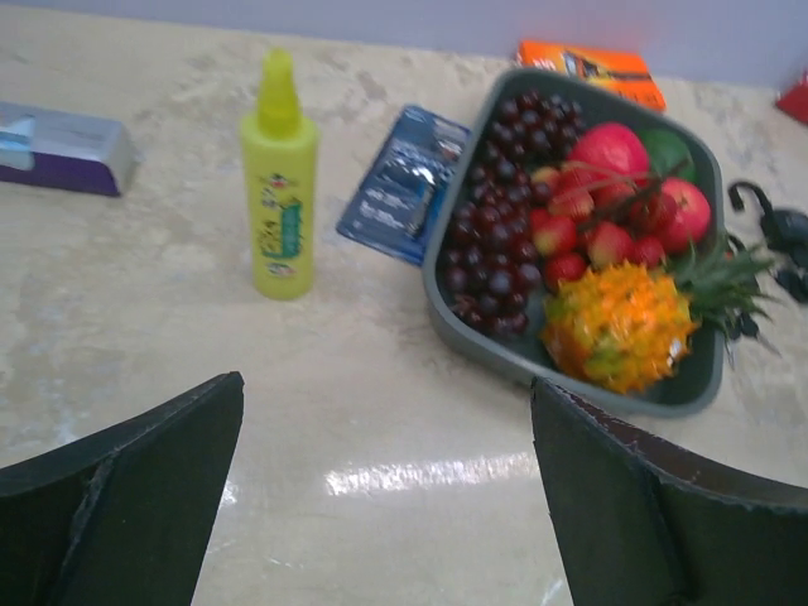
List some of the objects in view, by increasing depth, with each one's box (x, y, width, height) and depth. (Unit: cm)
yellow glue bottle: [240, 49, 79, 250], 26.5 cm
purple and white box: [0, 101, 138, 96], 37.6 cm
dark red grape bunch: [441, 192, 99, 146], 39.2 cm
gray plastic basket: [422, 68, 301, 349], 39.4 cm
red artificial fruit: [587, 221, 47, 47], 41.2 cm
red artificial fruit: [630, 191, 48, 43], 41.5 cm
red artificial fruit: [533, 216, 44, 42], 42.2 cm
red artificial fruit: [629, 236, 36, 33], 42.4 cm
red artificial fruit: [548, 189, 47, 33], 43.0 cm
red artificial fruit: [542, 252, 45, 41], 43.4 cm
red artificial fruit: [654, 177, 58, 78], 45.4 cm
red artificial fruit: [567, 122, 83, 55], 46.7 cm
dark blue packet: [337, 105, 133, 161], 46.9 cm
dark red grape bunch: [480, 90, 106, 93], 49.2 cm
orange packet: [516, 40, 151, 71], 62.2 cm

